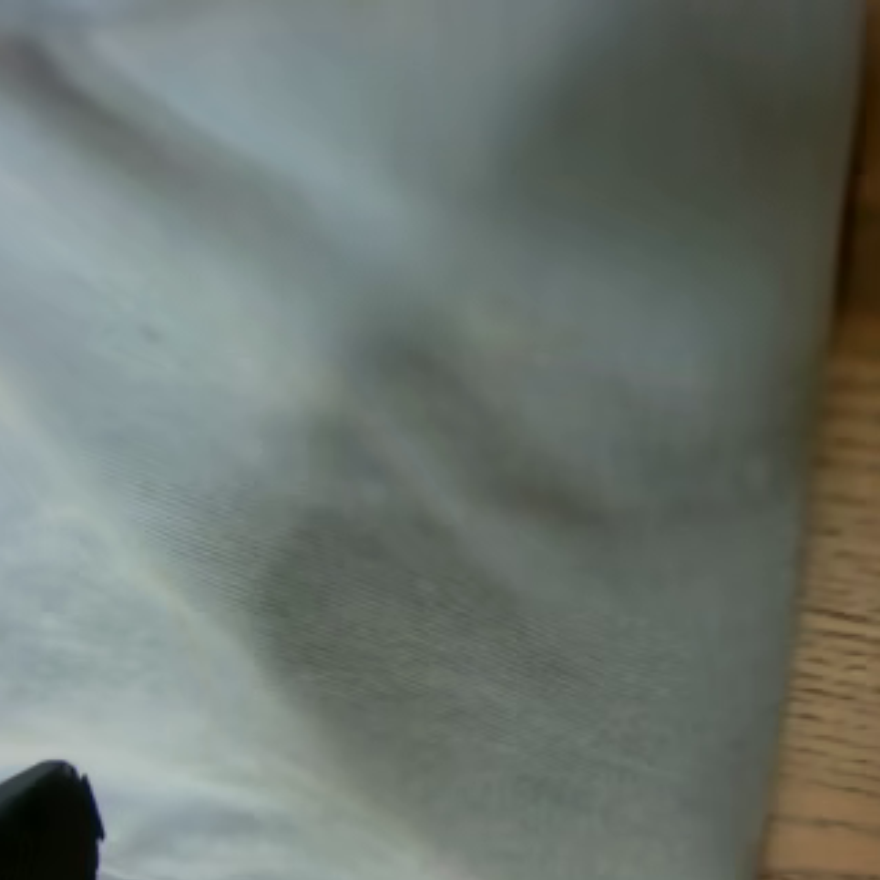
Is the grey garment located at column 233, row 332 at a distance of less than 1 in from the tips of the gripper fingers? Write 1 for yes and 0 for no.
0

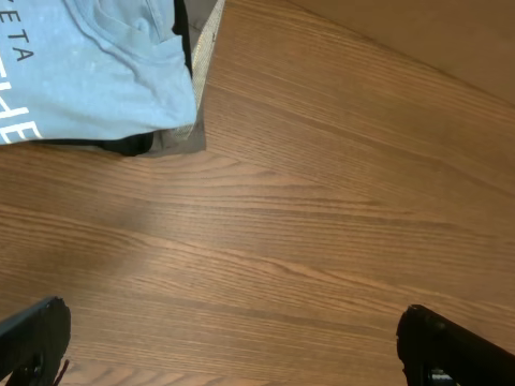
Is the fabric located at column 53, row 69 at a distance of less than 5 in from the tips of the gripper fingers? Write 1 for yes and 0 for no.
0

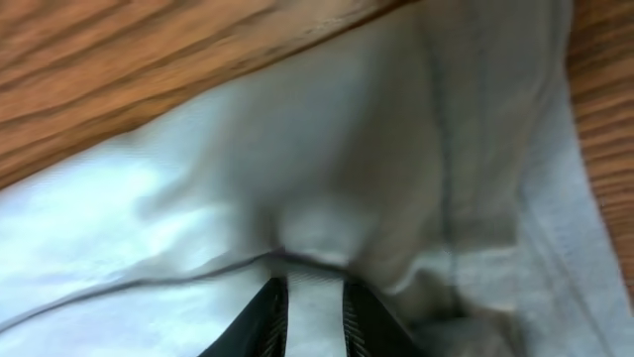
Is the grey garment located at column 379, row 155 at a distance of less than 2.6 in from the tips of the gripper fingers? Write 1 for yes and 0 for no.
1

